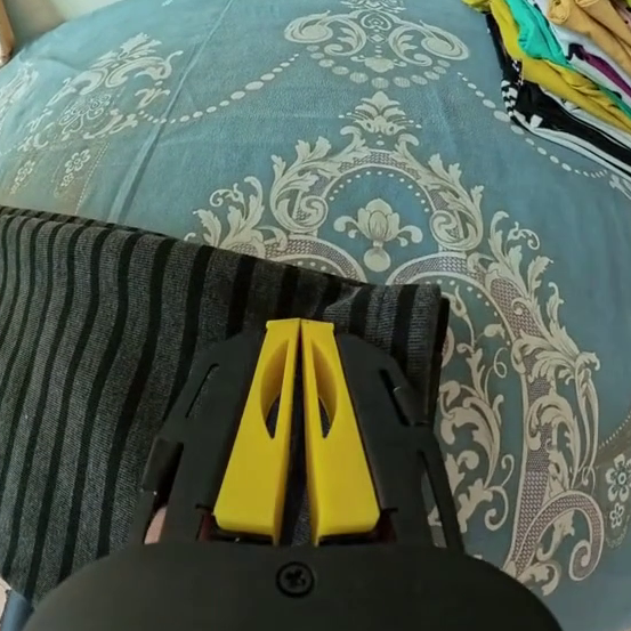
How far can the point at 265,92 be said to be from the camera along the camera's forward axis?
29.1cm

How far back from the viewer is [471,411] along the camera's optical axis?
7.47 inches

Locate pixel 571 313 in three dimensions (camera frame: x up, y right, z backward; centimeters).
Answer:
(0.4, 20.5, -21.0)

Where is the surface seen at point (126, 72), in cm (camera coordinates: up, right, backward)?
(35.8, -26.7, -33.5)

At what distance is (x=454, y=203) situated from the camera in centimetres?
23.8

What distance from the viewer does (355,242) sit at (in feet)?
0.76

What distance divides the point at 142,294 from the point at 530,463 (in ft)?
0.95

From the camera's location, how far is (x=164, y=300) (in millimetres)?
190

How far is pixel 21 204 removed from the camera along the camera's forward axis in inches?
10.67

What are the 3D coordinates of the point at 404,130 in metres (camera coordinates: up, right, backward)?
(0.173, 0.085, -0.266)

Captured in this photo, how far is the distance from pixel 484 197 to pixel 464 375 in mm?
153

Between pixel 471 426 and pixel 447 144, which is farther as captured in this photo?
pixel 447 144

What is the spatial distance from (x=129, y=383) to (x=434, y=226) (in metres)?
0.25

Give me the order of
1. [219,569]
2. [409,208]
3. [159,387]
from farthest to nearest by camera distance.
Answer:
[409,208] → [159,387] → [219,569]

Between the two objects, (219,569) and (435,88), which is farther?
(435,88)

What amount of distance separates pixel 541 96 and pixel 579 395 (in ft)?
0.97

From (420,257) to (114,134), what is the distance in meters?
0.36

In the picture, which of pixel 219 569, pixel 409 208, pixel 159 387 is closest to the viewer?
pixel 219 569

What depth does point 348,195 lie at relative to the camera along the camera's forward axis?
0.801 ft

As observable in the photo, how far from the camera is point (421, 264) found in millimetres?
224

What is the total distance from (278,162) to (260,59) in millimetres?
192

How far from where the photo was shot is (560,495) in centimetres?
16.7
